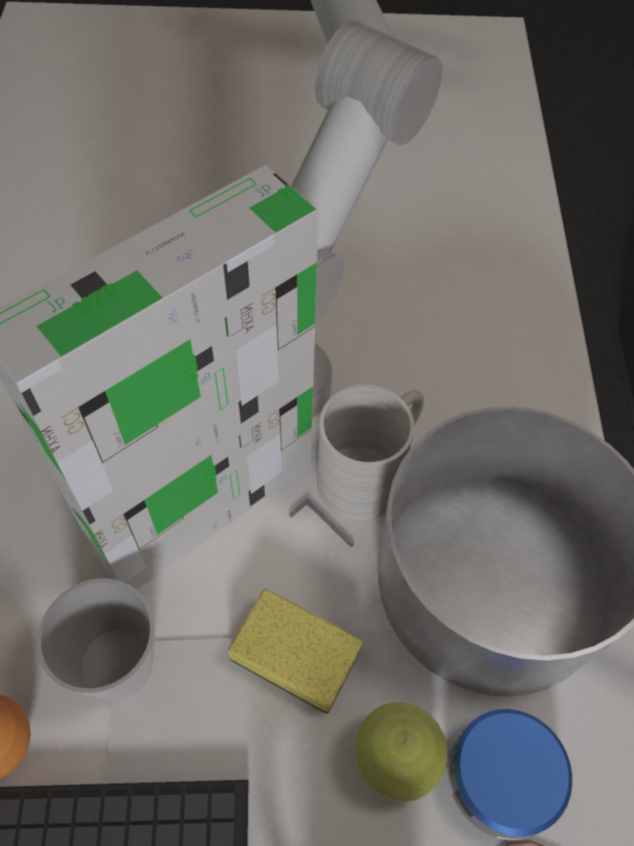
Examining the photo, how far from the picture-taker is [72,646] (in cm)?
62.9

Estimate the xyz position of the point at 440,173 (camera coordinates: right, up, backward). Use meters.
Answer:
(0.144, 0.290, -0.954)

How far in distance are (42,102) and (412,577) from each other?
0.739 metres

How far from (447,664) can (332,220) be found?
1.134 feet

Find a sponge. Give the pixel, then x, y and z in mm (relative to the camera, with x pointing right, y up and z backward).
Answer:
[295, 650], at (-16, -175, -631)

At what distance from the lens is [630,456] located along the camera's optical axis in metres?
1.745

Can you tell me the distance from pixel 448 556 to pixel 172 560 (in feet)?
0.769

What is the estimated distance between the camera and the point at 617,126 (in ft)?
7.550

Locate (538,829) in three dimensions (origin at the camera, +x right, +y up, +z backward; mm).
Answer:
(153, -281, -565)

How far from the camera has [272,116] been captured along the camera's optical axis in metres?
1.001

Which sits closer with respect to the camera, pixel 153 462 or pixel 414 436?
pixel 153 462

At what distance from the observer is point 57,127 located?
982 mm

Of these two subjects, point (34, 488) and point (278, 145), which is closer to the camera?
point (34, 488)

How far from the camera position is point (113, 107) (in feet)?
3.290

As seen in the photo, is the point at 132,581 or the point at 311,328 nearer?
the point at 311,328

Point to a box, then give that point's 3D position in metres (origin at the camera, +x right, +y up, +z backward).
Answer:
[173,373], at (-0.087, 0.030, -0.498)

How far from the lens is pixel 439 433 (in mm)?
644

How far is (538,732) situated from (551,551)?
16.2 cm

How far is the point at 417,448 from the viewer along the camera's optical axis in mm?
629
